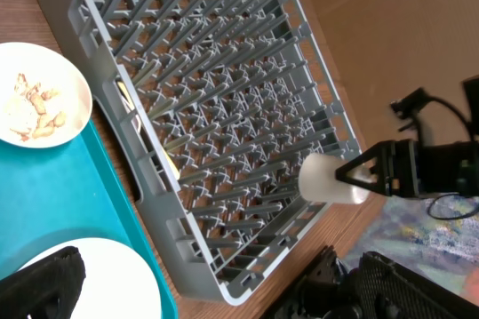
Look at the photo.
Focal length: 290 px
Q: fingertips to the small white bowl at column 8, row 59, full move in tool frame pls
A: Left 9.4 inches, up 1.3 inches, forward 10.5 inches
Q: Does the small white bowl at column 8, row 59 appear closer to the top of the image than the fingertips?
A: Yes
